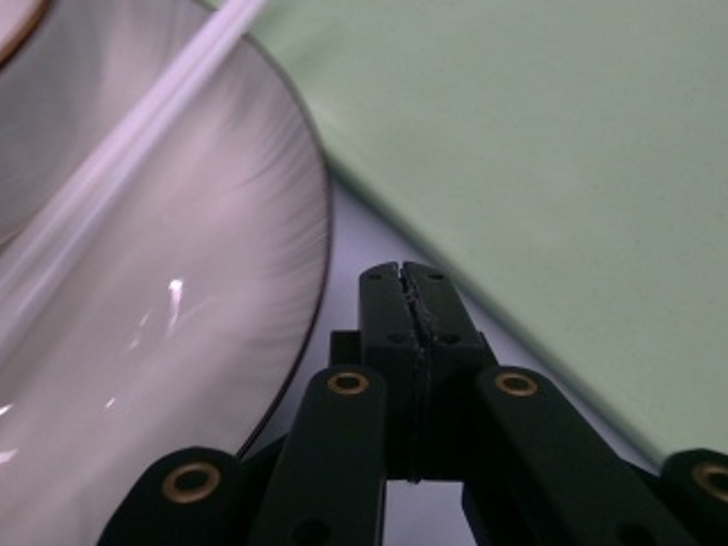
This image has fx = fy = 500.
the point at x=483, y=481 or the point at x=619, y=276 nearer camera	The point at x=483, y=481
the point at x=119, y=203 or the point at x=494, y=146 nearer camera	The point at x=119, y=203
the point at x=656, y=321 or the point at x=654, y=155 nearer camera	The point at x=656, y=321
